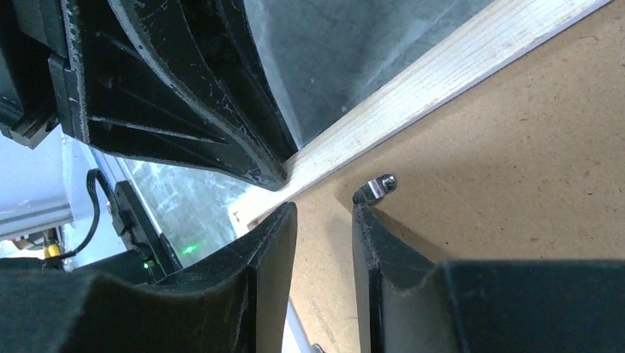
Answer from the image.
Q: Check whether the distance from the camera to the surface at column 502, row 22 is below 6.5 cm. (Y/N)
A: N
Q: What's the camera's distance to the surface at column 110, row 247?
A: 48.2 cm
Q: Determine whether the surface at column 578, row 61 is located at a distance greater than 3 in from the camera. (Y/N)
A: Y
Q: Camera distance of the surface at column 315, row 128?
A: 18.2 cm
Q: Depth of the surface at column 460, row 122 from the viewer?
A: 12.0 cm
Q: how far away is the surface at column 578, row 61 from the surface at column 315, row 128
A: 11.3 cm
